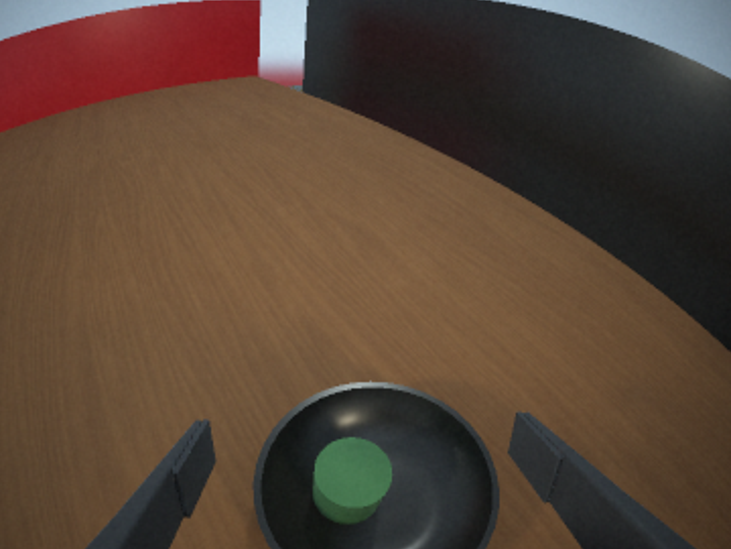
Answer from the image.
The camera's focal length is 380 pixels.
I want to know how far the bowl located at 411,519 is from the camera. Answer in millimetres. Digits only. 134
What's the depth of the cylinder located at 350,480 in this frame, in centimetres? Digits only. 12.2
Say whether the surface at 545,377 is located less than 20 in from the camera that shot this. Yes.
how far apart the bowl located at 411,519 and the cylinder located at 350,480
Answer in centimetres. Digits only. 3.9
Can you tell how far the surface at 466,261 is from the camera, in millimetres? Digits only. 295
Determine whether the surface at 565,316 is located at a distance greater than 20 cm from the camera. Yes.
